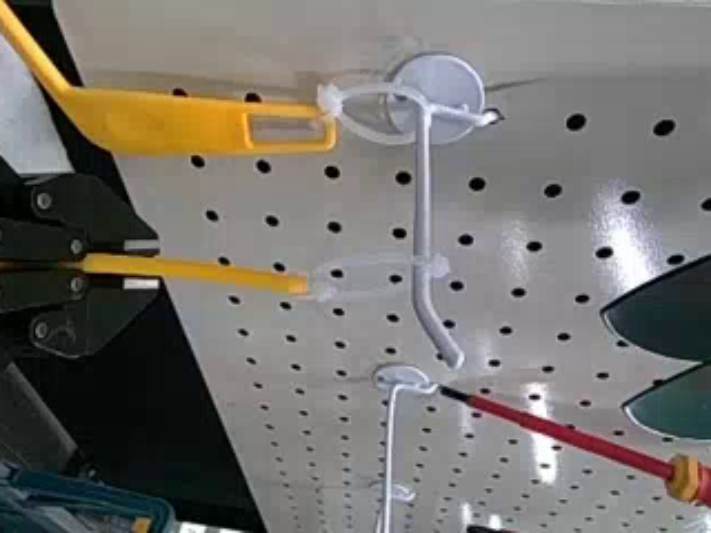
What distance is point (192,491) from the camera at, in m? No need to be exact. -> Looks like 0.60 metres.
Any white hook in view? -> Yes
